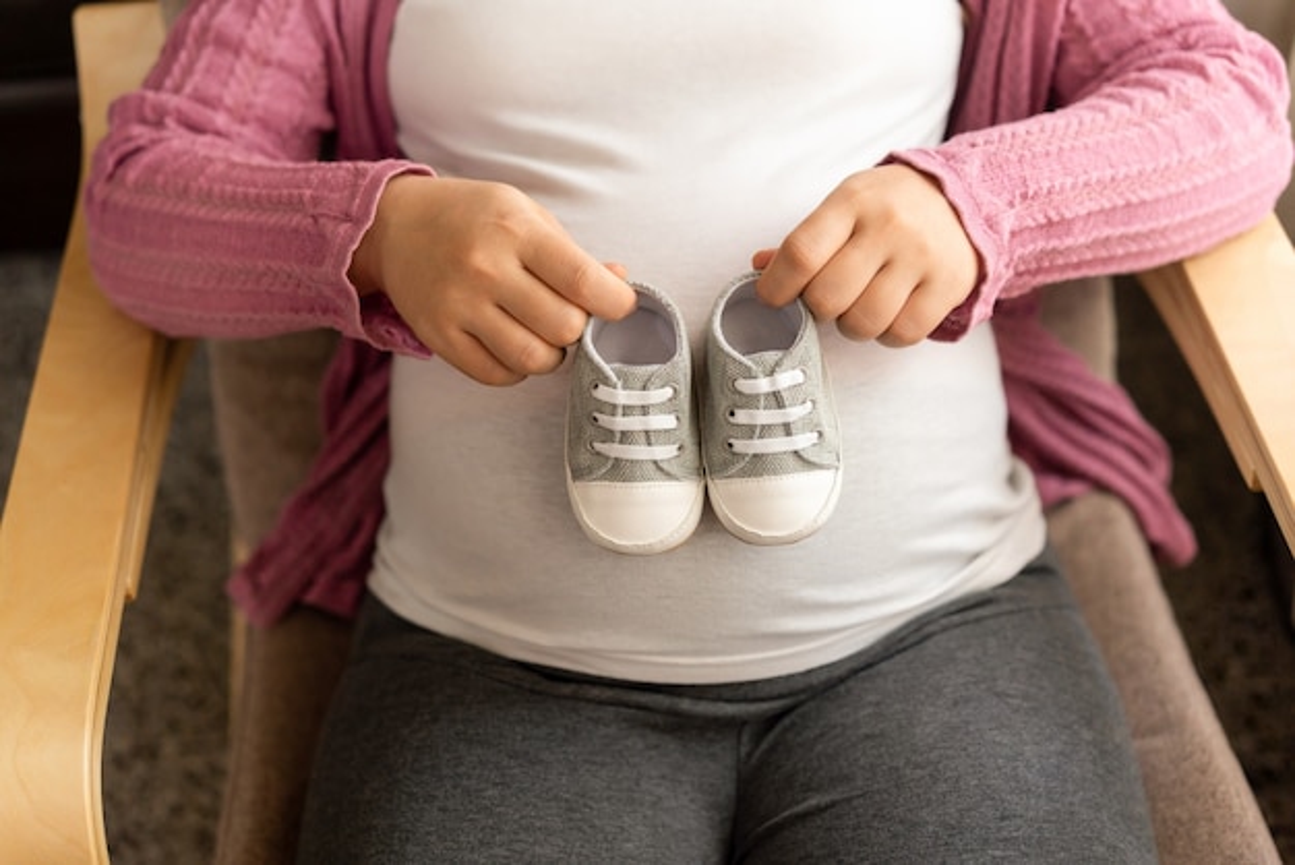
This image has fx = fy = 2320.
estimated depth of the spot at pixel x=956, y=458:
1.044 m
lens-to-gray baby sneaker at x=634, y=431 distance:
0.932 m
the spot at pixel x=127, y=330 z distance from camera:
1.118 m
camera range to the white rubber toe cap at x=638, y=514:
0.938 m
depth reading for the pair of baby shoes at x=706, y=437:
0.955 m
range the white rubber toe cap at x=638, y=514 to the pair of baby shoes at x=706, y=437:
0.045 m
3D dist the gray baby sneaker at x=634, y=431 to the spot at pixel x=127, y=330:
0.312 m
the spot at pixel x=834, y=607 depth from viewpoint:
1.014 m
